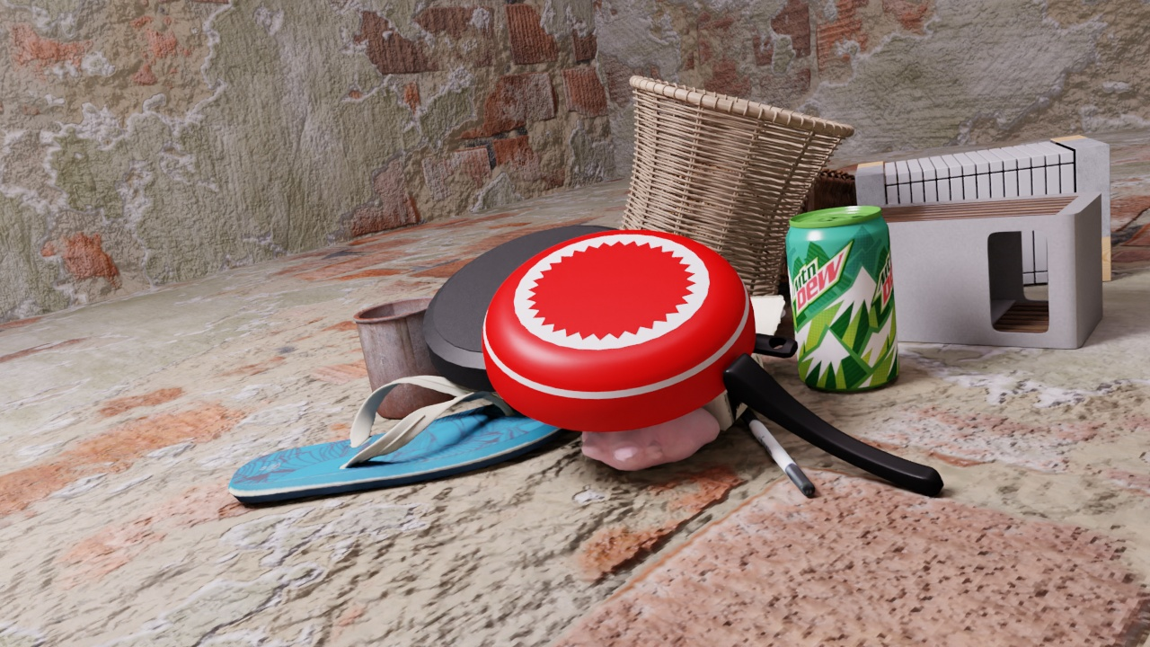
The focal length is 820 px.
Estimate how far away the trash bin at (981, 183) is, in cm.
96.1
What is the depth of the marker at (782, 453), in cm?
59.1
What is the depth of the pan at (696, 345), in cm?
58.6
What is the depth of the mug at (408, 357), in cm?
84.8
